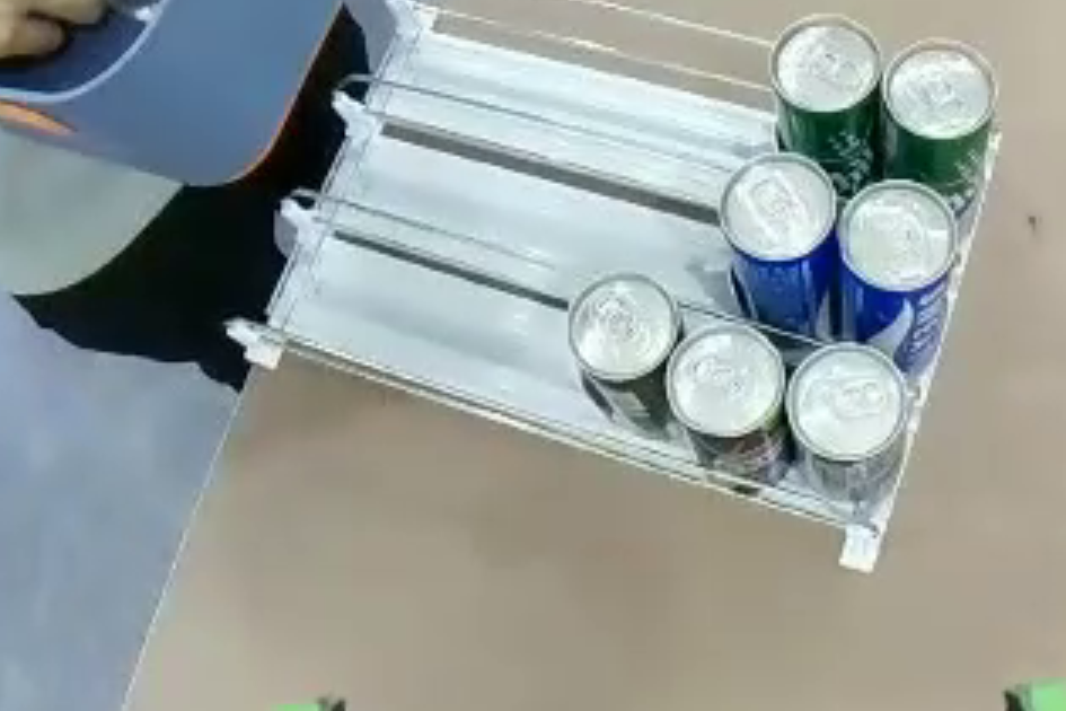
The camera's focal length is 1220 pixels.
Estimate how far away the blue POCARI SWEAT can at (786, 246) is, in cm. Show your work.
True size ~ 4.4 cm
Opposite edges: (733, 249), (835, 245)
Size in the image = sqrt((835 - 733)**2 + (249 - 245)**2) = 102 px
Depth = focal length * true size / size in the image = 1220 * 4.4 / 102 = 52.6 cm
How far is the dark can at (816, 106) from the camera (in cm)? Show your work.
True size ~ 4.5 cm
Opposite edges: (780, 106), (878, 106)
Size in the image = 878 - 780 = 98 px
Depth = focal length * true size / size in the image = 1220 * 4.5 / 98 = 56.0 cm
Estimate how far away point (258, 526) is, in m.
0.666
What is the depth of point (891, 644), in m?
0.601
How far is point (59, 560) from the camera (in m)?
1.635
